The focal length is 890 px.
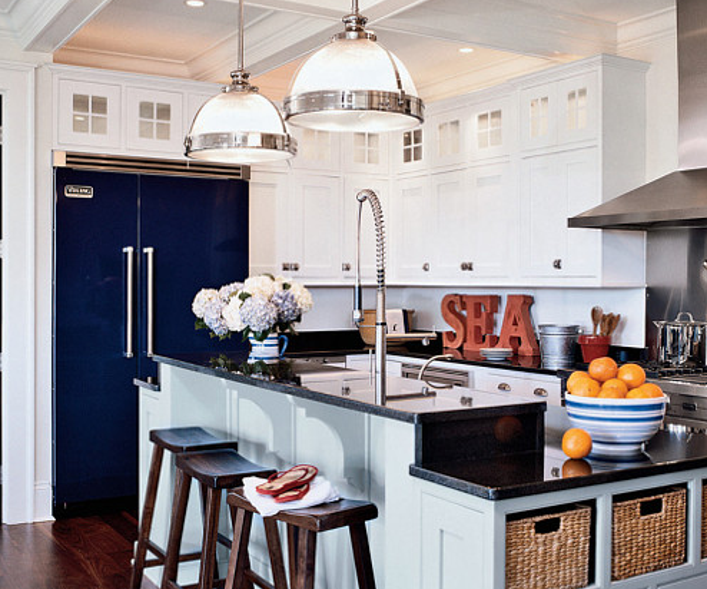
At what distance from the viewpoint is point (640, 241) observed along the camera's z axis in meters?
4.91

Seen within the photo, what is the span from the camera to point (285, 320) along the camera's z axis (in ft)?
13.0

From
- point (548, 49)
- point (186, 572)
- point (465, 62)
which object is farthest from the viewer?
point (465, 62)

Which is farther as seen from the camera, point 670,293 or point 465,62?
point 465,62

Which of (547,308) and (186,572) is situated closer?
(186,572)

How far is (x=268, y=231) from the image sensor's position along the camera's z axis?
5.93 m

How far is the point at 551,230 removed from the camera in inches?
199

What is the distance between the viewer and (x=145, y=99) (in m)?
5.39

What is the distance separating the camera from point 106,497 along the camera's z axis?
17.3 ft

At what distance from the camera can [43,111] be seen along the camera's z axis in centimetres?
510

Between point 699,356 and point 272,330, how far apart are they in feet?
7.24

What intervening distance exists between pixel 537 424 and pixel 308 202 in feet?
11.9

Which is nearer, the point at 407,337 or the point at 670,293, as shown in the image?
the point at 670,293

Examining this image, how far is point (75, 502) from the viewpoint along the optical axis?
5182mm

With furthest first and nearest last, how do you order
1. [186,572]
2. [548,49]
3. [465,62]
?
[465,62]
[548,49]
[186,572]

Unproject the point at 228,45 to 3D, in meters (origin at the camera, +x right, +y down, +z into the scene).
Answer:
(-0.75, -1.48, 5.33)

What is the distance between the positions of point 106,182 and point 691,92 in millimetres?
3255

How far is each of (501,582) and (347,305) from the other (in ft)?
15.1

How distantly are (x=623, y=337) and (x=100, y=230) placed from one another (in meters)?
3.08

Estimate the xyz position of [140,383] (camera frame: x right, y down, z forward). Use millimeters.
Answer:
(-1025, 428, 4352)

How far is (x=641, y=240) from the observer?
492 cm

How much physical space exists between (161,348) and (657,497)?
141 inches

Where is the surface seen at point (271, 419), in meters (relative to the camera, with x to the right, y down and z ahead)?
(-0.34, 0.51, 3.70)
